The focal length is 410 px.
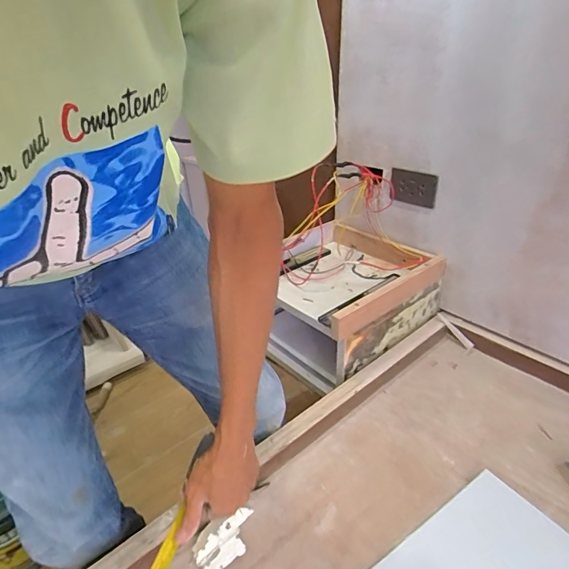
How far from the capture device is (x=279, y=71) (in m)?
0.264

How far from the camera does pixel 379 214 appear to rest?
0.998 metres

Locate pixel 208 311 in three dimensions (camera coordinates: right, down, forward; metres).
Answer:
(-0.103, 0.037, 0.546)

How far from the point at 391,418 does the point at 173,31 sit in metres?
0.724

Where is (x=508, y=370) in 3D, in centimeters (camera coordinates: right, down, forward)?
(48.7, 18.7, 88.5)

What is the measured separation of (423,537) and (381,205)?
68.5cm

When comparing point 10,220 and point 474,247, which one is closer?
point 10,220

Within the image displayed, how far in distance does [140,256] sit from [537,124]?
734mm

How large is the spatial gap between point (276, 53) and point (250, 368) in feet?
0.960

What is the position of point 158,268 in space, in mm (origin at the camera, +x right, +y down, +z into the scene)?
(-154, -19, 493)

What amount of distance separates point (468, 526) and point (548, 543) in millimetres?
109

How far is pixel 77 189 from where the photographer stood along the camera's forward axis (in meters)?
0.246

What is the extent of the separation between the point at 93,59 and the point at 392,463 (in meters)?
0.696

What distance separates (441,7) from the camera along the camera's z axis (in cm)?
78.2

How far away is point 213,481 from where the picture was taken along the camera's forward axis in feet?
1.494

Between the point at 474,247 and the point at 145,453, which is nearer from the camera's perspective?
the point at 474,247

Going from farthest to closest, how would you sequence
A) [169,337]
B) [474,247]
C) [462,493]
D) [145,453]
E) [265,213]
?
[145,453] > [474,247] > [462,493] > [169,337] > [265,213]

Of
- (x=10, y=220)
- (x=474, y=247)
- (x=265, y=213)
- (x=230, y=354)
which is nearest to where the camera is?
(x=10, y=220)

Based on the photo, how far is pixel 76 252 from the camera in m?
0.282

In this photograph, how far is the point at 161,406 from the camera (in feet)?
4.251

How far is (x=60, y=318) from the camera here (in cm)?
45.9

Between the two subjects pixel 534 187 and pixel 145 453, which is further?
pixel 145 453

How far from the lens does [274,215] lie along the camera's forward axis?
379mm
